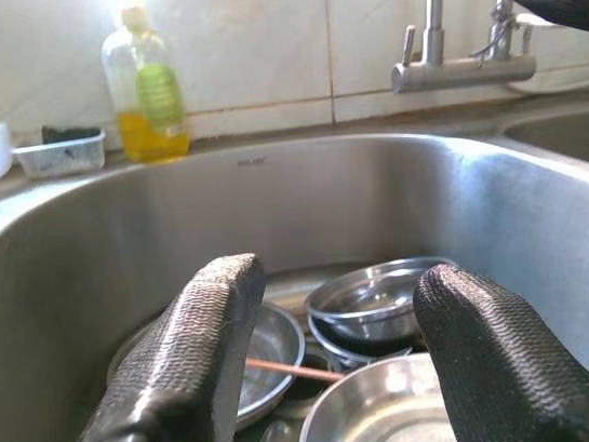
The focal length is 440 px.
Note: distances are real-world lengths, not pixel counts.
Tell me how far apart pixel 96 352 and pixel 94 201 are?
14.6 centimetres

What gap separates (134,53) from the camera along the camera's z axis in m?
0.439

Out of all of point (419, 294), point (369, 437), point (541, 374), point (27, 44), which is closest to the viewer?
point (541, 374)

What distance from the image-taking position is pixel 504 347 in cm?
6.4

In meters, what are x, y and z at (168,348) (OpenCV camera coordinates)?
(-0.018, 0.018, 0.063)

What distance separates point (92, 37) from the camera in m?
0.478

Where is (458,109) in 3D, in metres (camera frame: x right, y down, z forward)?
(0.218, -0.148, 0.578)

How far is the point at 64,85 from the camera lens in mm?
488

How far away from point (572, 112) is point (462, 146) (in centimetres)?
19.1

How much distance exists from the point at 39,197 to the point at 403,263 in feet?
1.223

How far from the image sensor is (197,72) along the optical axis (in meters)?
0.516

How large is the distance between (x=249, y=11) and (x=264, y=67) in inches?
2.46

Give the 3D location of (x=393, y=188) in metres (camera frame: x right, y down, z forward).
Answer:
(0.116, -0.038, 0.509)

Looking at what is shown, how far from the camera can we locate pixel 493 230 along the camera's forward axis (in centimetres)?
42.6

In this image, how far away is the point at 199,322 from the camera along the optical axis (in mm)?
66

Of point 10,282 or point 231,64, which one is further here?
point 231,64

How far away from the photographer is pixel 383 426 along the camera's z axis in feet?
1.021

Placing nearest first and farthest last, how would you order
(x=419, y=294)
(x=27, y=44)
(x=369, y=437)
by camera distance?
(x=419, y=294)
(x=369, y=437)
(x=27, y=44)

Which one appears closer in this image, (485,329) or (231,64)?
(485,329)

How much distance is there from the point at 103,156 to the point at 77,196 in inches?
2.46

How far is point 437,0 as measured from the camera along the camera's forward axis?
440mm

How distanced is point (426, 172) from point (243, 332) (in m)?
0.441

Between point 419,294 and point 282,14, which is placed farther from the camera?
point 282,14
